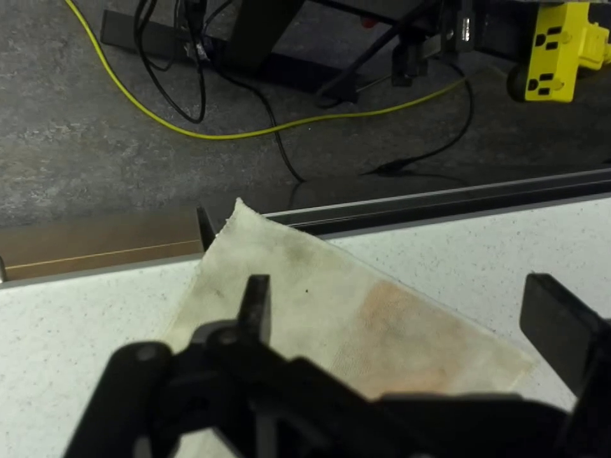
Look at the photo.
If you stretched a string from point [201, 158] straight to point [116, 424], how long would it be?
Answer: about 1065 mm
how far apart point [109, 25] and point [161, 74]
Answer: about 141 mm
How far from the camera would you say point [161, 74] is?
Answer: about 1065 mm
